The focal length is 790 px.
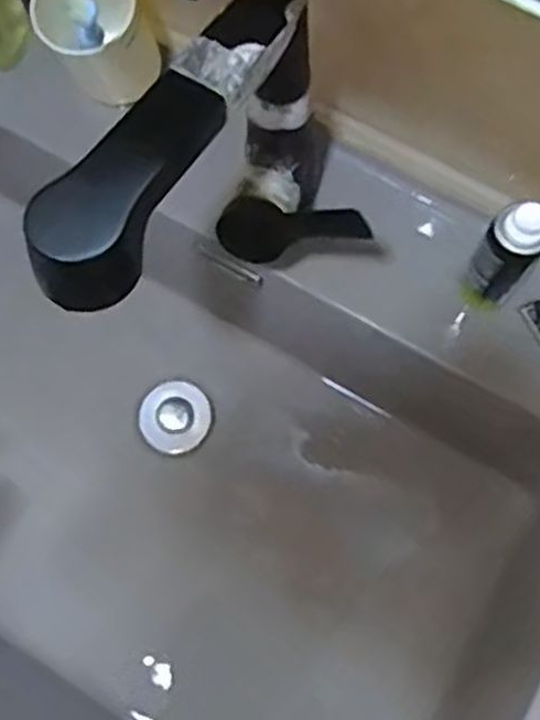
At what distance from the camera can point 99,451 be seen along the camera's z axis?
2.293 feet

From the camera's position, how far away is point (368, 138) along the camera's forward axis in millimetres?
546

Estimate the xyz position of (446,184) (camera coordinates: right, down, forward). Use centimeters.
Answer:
(13.1, -12.9, 57.0)

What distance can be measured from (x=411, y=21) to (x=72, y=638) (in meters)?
0.574

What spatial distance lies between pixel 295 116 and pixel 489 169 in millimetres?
187

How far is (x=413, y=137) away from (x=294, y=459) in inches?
12.62

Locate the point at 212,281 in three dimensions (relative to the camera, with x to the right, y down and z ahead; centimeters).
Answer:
(-5.0, -6.8, 68.1)

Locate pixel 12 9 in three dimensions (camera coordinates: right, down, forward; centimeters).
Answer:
(-18.6, -25.3, 55.1)

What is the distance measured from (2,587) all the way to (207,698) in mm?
204

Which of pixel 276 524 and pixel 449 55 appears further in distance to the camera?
pixel 276 524

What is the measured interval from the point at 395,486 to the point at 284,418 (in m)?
0.116

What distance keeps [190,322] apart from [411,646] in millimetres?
329

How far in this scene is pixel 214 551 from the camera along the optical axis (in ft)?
2.418

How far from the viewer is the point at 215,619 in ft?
2.413

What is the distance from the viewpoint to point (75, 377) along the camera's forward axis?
0.668m

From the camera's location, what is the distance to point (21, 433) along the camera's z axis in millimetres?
666

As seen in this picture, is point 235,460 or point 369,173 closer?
point 369,173

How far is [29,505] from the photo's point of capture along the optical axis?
0.687 meters

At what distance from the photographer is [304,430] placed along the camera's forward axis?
28.84 inches

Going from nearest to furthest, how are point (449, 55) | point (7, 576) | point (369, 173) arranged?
point (449, 55) < point (369, 173) < point (7, 576)

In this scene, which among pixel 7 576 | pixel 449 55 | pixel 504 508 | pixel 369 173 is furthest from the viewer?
pixel 7 576

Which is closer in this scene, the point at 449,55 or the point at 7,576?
the point at 449,55

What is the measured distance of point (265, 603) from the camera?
28.95 inches
